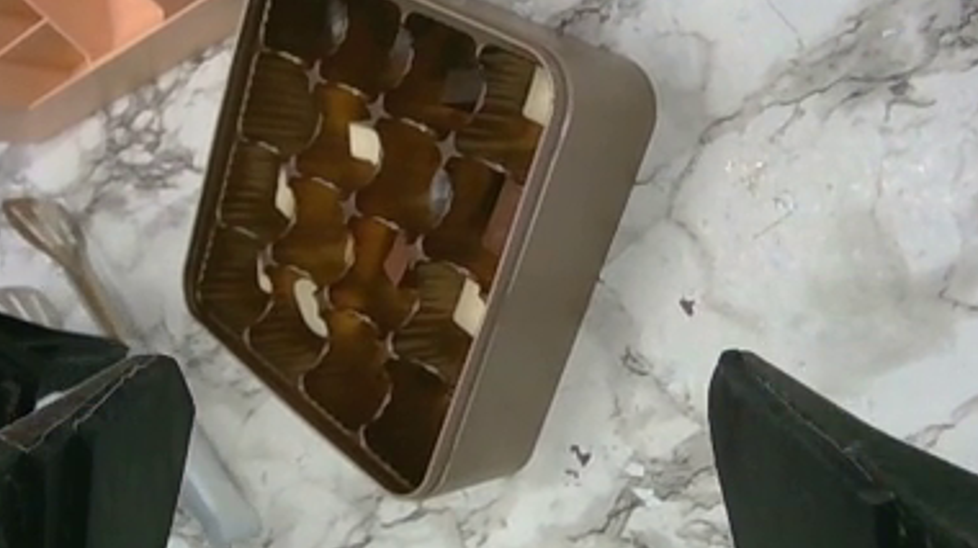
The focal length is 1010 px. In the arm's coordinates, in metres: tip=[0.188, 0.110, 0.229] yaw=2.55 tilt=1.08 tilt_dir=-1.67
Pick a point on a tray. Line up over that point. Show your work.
Tray: at (420, 168)
Where the gripper would land: (944, 314)
Offset right in the picture ~ -0.191 m
Offset up in the picture ~ 0.057 m
Picture right, in the arm's axes = (cos(yaw), sin(yaw)) = (cos(2.55), sin(2.55)) = (-0.830, 0.558)
Picture up, in the arm's axes = (-sin(yaw), cos(yaw)) = (-0.558, -0.830)
Move = offset right * picture right + offset up * picture up = -0.191 * (-0.830, 0.558) + 0.057 * (-0.558, -0.830) = (0.127, -0.154) m
New position = tip + move = (0.188, 0.110) + (0.127, -0.154) = (0.315, -0.044) m
Distance to move = sqrt(0.127**2 + (-0.154)**2) = 0.200 m
Lined up to begin with (within 0.02 m)? 0.200 >= 0.02, so no
